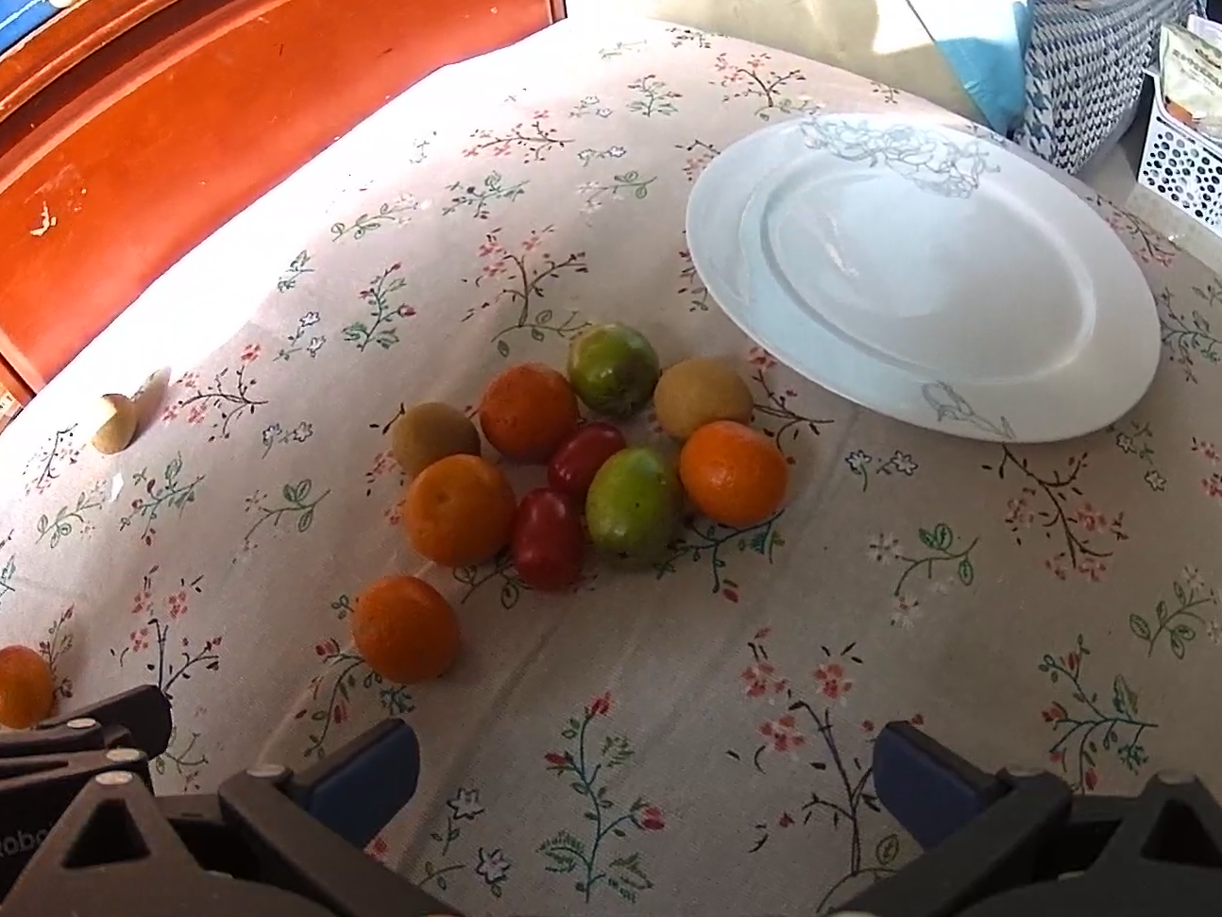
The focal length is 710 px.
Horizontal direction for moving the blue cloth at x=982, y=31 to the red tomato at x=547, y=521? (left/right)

left

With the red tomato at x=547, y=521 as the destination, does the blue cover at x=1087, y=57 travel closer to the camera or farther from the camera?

closer

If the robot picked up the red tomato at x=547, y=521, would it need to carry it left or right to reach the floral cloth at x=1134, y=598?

right

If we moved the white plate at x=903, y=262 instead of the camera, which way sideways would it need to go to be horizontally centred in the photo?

left

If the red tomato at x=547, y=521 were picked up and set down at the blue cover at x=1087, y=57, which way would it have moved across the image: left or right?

right

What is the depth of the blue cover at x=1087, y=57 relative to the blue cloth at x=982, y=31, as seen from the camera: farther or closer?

farther

